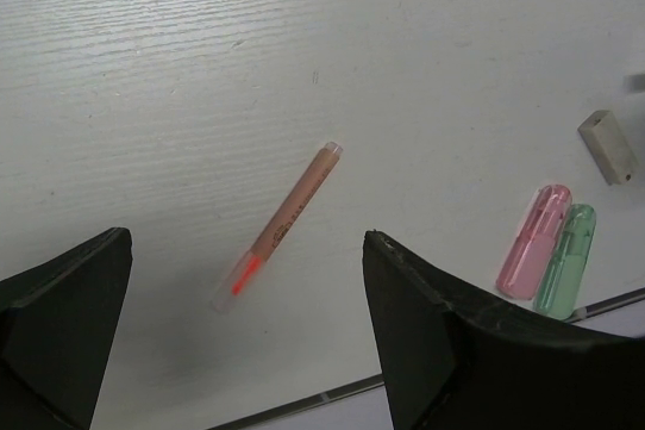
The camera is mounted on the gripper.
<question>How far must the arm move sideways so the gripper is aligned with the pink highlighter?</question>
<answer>19.0 cm to the right</answer>
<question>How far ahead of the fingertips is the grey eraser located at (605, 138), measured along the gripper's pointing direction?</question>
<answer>15.3 cm</answer>
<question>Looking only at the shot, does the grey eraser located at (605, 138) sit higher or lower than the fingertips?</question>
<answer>higher</answer>
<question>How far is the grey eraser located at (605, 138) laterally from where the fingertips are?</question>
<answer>24.7 cm to the right</answer>
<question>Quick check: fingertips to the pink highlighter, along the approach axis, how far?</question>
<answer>8.3 cm</answer>
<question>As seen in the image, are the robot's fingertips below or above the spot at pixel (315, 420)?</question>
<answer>above</answer>
